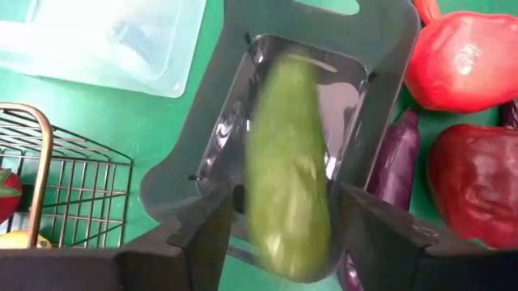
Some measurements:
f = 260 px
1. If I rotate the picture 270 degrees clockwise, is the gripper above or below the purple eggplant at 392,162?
Below.
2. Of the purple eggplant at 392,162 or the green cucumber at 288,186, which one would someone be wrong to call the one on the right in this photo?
The green cucumber.
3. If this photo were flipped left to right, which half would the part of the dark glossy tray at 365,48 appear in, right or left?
Left.
